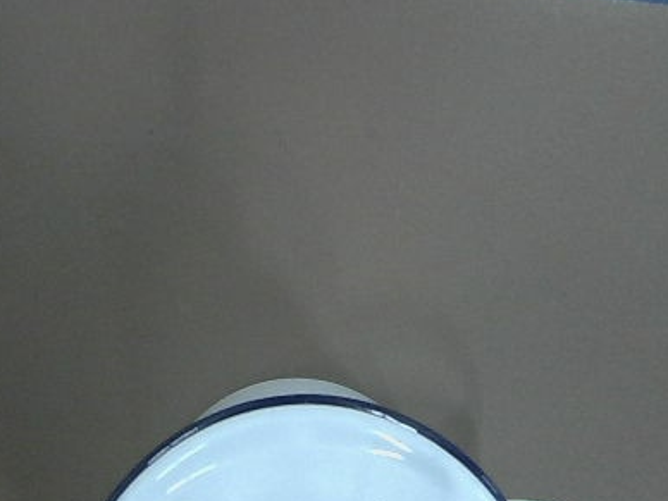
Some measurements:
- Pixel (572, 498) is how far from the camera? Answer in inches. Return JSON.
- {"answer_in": 11.6}
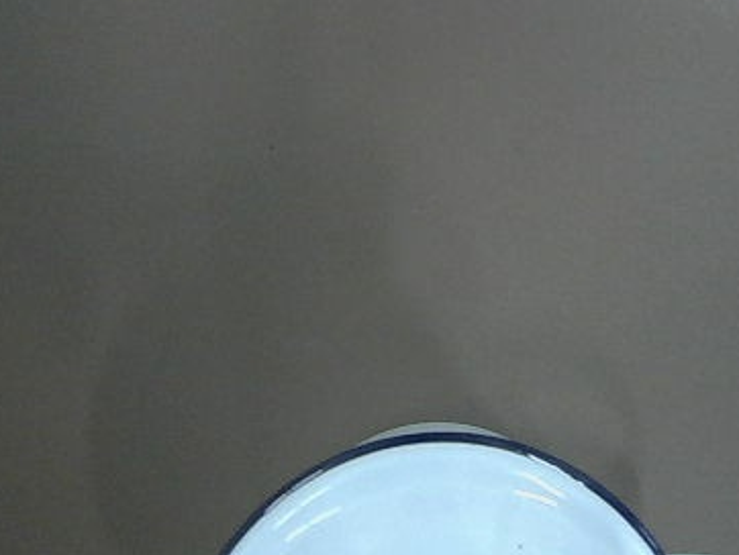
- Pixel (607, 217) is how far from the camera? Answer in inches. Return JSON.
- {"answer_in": 12.0}
